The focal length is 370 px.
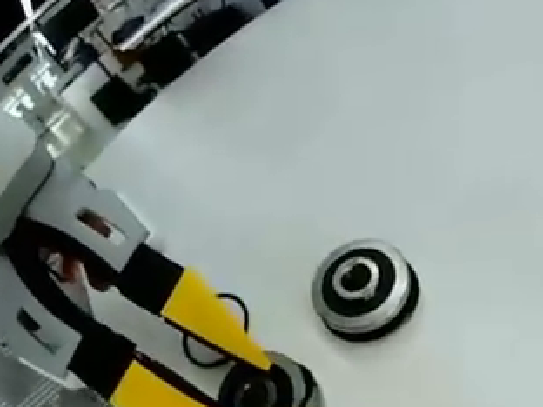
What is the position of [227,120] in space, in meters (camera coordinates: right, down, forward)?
(-0.043, -0.079, 0.345)

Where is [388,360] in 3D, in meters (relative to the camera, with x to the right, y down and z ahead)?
(0.046, 0.062, 0.131)

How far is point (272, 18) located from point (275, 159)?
38.3 centimetres

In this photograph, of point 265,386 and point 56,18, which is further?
point 56,18

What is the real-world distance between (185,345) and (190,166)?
17.4 cm

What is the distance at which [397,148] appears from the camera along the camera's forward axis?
0.669 feet

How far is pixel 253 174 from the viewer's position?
0.261 metres

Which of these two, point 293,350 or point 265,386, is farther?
point 293,350

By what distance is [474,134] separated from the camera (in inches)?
7.10

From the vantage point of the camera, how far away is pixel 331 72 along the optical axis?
1.005 ft

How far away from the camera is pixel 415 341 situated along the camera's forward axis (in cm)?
13.0

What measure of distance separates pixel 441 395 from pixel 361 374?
34mm

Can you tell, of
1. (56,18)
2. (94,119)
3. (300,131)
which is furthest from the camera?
(94,119)

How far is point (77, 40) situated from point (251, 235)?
10.216ft

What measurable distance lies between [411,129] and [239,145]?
0.143 meters

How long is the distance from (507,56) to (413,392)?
0.748ft

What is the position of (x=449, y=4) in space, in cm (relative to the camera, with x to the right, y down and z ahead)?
(17.2, -20.3, 29.7)

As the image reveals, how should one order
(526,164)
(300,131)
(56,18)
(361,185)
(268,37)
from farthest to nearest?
(56,18), (268,37), (300,131), (361,185), (526,164)

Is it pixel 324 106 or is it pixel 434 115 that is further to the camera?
pixel 324 106

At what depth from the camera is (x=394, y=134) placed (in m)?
0.214

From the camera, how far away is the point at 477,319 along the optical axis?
0.121 meters

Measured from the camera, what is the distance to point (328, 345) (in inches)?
5.87

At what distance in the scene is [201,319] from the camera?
0.444 ft
